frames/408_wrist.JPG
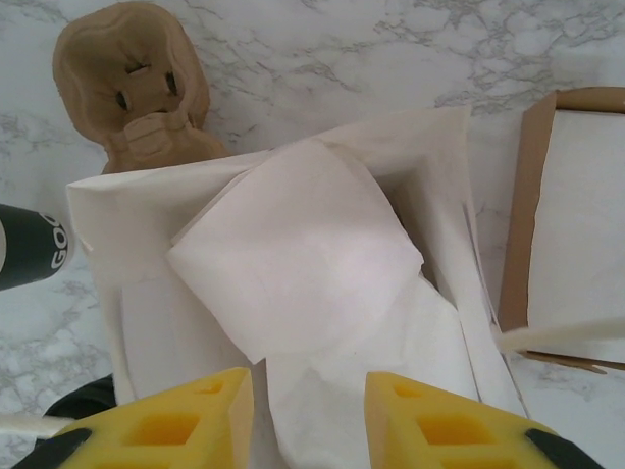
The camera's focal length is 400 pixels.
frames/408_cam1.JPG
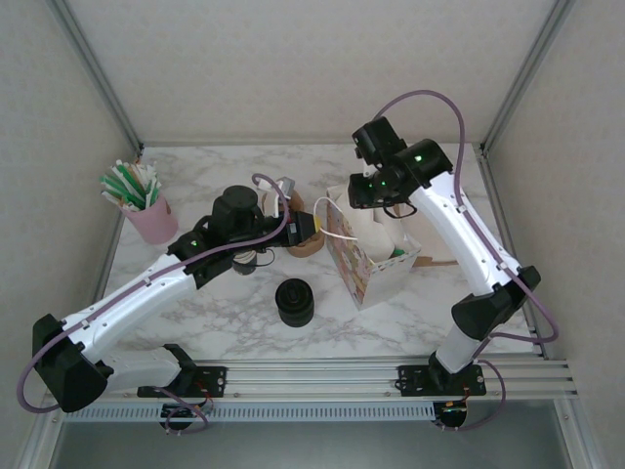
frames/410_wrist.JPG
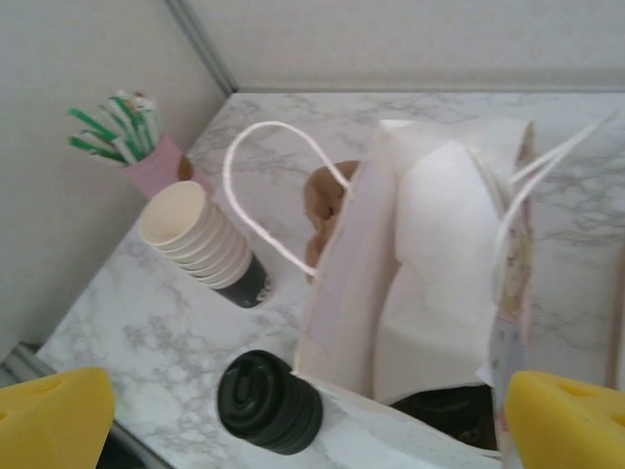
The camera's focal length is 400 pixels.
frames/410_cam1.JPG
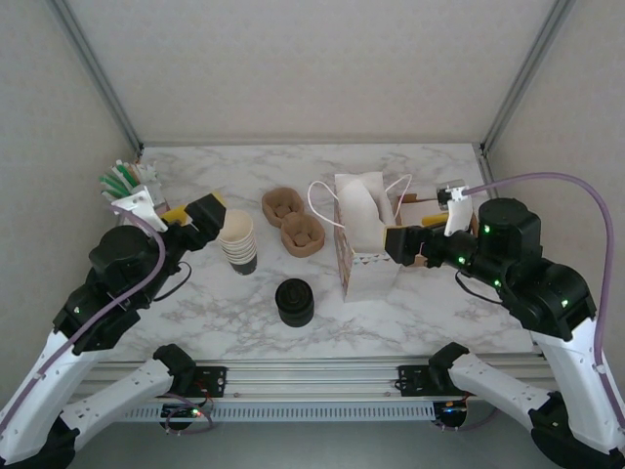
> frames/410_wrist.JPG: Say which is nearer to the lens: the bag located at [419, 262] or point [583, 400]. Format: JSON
{"value": "point [583, 400]"}
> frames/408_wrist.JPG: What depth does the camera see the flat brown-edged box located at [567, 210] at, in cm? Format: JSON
{"value_cm": 34.6}
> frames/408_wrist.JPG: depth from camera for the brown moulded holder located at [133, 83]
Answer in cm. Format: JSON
{"value_cm": 34.8}
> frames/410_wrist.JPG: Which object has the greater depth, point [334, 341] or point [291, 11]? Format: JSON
{"value": "point [291, 11]"}
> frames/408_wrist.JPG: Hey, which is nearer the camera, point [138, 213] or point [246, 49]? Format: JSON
{"value": "point [138, 213]"}
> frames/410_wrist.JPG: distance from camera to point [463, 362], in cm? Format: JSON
{"value_cm": 30.3}
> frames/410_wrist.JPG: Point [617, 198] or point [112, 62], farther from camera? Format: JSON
{"value": "point [112, 62]"}
